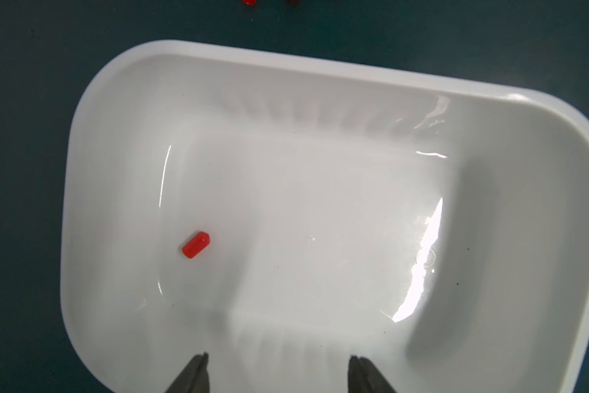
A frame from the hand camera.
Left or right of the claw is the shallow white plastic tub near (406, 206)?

Right.

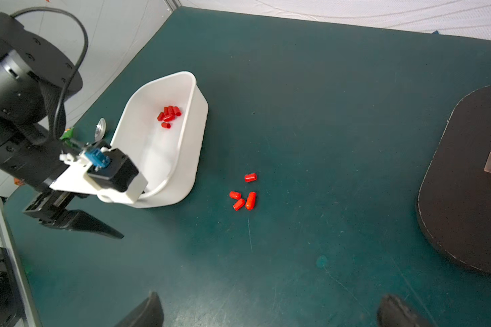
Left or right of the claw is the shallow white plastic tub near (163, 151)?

Left.

